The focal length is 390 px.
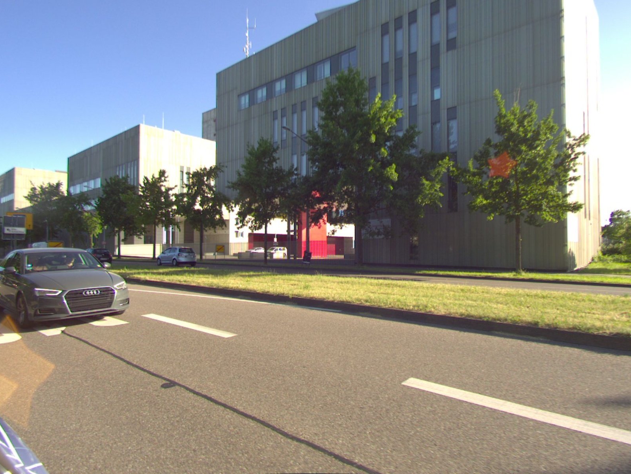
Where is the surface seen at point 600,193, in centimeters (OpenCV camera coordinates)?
(2694, -402, 3731)

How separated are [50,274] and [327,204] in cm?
2117

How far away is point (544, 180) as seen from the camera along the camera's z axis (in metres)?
19.4

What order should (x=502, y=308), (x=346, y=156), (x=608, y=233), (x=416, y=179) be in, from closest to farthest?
1. (x=502, y=308)
2. (x=346, y=156)
3. (x=416, y=179)
4. (x=608, y=233)

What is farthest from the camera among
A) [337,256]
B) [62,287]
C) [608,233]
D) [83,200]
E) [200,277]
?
[83,200]

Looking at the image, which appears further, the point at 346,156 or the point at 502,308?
the point at 346,156

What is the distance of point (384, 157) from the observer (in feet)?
75.4

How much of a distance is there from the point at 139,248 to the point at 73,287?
60853 millimetres

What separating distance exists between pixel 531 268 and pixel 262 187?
64.4 ft

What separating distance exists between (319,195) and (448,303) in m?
19.9

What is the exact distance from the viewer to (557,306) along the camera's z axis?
7621 millimetres

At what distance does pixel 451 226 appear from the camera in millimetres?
29644

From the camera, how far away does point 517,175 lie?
67.4 feet

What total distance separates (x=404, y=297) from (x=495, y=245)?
70.6 ft

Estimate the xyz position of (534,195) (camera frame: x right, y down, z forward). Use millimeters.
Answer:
(10822, -1999, 19460)

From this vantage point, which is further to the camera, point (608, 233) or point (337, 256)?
point (608, 233)

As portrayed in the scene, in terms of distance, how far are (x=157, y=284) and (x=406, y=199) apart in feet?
50.5

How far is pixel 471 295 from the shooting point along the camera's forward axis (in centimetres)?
939

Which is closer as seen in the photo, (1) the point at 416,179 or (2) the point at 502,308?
(2) the point at 502,308

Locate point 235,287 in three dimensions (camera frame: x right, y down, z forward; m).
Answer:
(-2.30, 1.41, 11.34)

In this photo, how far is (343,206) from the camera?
28.0 meters

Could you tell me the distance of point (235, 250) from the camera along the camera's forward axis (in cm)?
4721

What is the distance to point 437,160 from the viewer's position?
2667 cm
